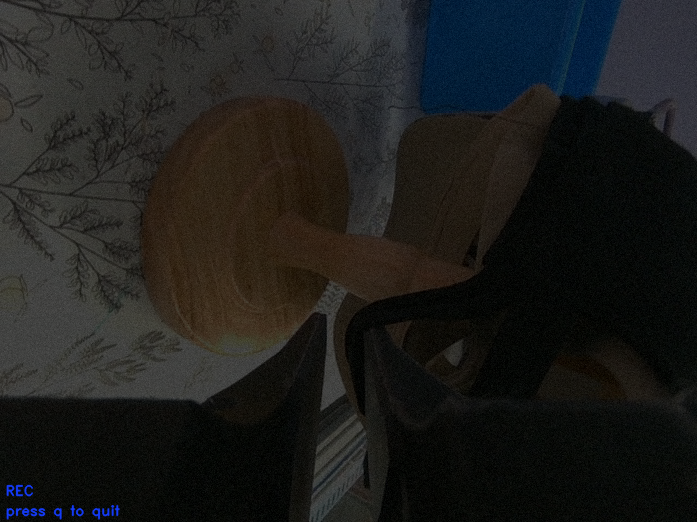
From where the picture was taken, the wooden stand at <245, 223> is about 22.0 centimetres away.
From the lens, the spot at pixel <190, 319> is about 21.0 centimetres away.
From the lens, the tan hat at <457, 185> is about 19.6 centimetres away.
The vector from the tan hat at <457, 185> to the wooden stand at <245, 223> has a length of 10.8 centimetres.
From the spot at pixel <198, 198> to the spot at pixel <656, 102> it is 78.9 centimetres.
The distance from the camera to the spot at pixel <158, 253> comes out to 19.1 centimetres.
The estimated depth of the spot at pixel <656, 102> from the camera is 68.5 centimetres.
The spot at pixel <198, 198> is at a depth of 19.3 centimetres.
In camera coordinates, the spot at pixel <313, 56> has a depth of 26.4 centimetres.
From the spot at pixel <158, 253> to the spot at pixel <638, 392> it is 19.0 centimetres.
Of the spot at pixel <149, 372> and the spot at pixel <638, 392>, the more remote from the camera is the spot at pixel <149, 372>.
